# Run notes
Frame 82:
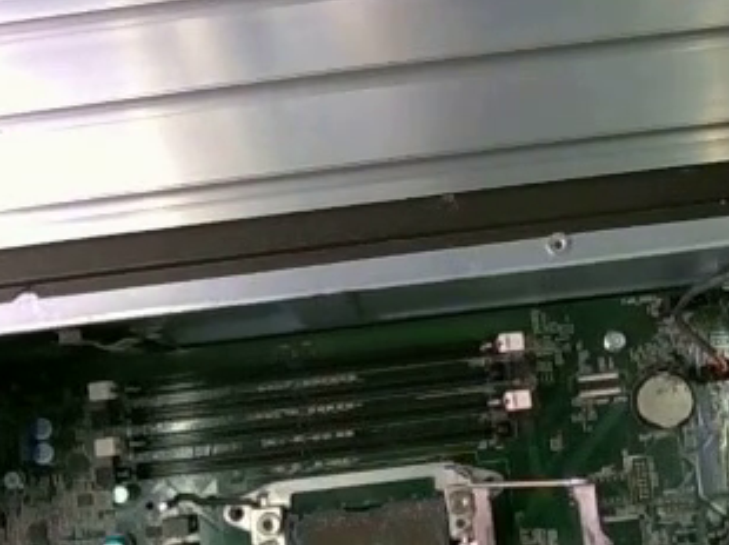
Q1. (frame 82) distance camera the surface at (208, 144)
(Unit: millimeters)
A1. 382 mm

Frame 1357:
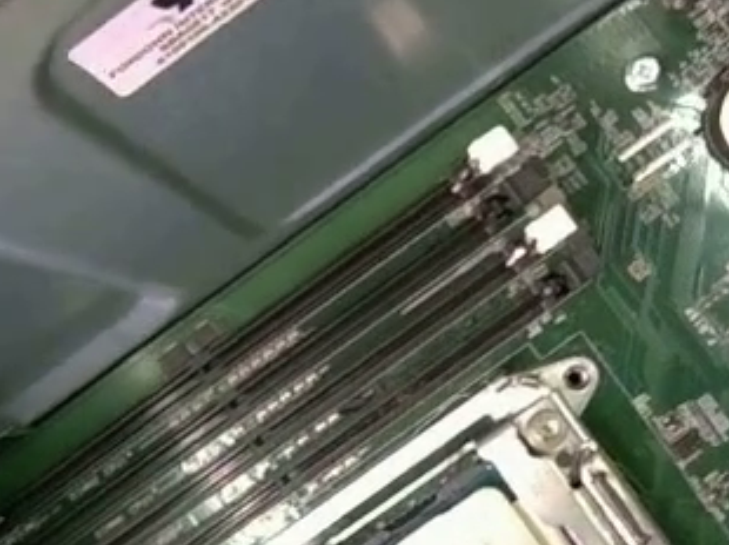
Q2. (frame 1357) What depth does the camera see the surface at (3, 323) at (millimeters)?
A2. 161 mm

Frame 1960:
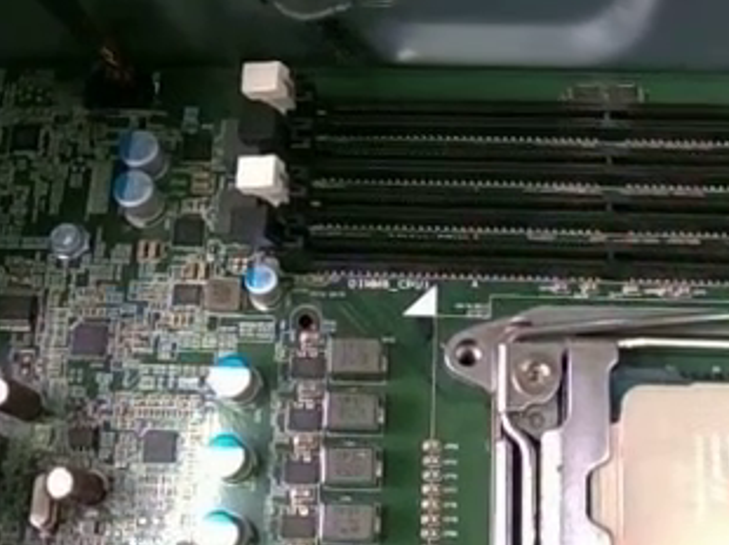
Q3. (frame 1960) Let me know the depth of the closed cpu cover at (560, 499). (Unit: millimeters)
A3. 164 mm

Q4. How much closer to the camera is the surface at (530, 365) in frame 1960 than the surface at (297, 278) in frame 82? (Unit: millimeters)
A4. 26 mm

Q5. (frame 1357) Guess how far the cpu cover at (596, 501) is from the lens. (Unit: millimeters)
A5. 194 mm

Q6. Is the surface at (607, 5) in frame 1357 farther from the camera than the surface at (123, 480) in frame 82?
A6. No

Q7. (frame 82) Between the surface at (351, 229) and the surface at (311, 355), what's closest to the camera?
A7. The surface at (351, 229)

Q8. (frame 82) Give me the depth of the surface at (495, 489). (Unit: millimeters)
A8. 334 mm

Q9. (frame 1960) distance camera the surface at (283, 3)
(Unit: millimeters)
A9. 186 mm

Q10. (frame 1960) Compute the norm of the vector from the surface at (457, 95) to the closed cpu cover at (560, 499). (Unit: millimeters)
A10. 87 mm

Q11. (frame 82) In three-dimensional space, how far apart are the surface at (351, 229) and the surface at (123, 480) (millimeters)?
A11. 184 mm

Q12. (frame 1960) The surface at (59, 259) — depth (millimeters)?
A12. 193 mm

